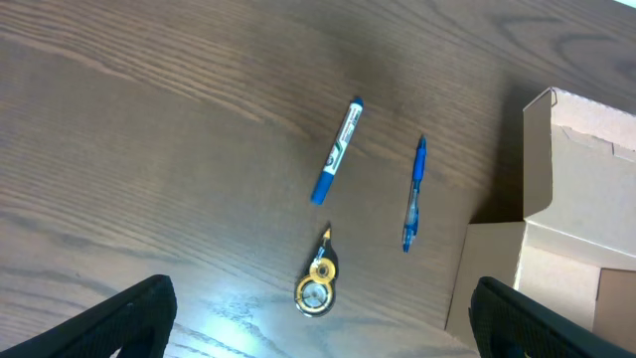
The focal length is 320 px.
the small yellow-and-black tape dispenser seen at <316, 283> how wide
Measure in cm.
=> 3.7
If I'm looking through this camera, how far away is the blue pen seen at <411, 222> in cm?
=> 39.3
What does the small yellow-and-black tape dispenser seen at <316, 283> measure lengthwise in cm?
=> 9.3
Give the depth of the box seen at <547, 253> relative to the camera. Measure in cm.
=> 40.6
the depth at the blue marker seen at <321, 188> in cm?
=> 38.1
